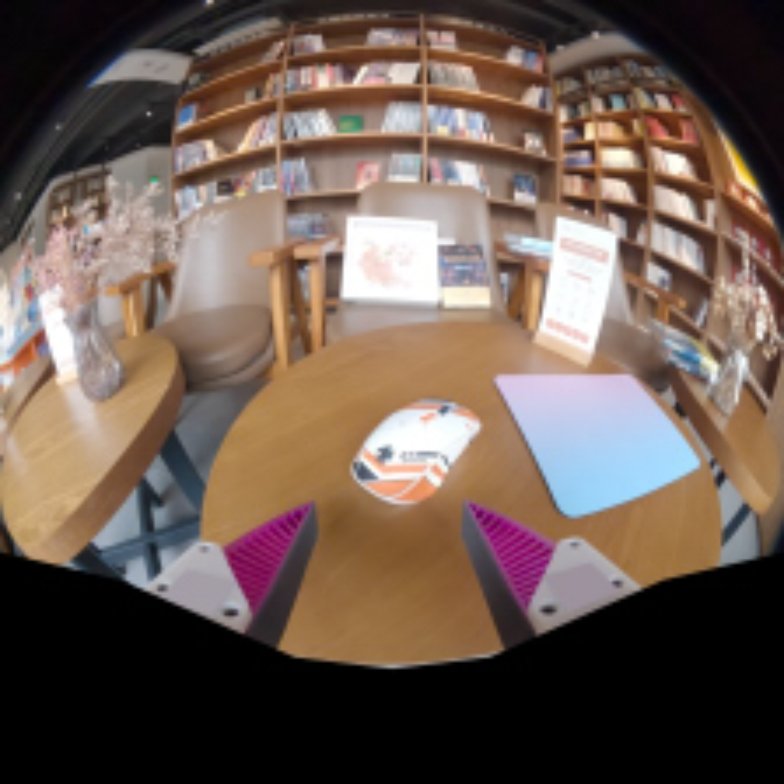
Query: How wide does the mouse seen at (411, 456) measure?
Result: It measures about 0.063 m.
Query: Where along the depth axis is the mouse seen at (411, 456), counting from the camera?
Result: The mouse seen at (411, 456) sits about 0.216 m away.
